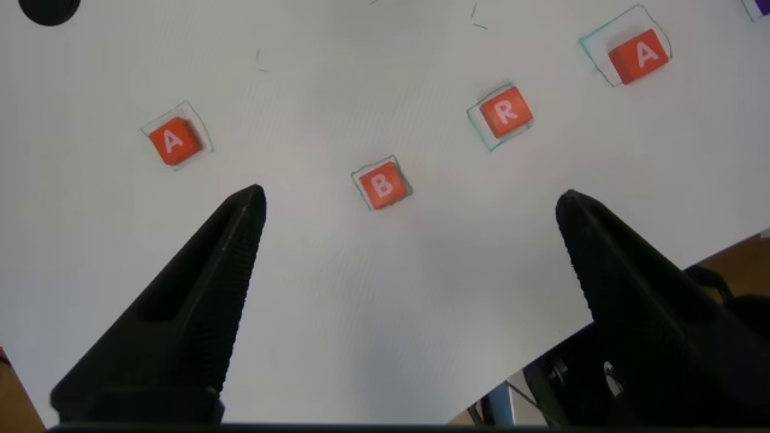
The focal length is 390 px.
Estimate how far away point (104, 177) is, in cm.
34.3
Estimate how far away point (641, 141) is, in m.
0.314
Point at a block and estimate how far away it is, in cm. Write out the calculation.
Position in the image: (640, 55)
Edges: (629, 40), (647, 73)
Size in pixels = sqrt((647 - 629)^2 + (73 - 40)^2) = 38 px
Actual size: about 3.0 cm
Distance from the camera = focal length * actual size / size in pixels = 390 * 3.0 / 38 = 30.8 cm
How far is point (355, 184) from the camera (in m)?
0.329
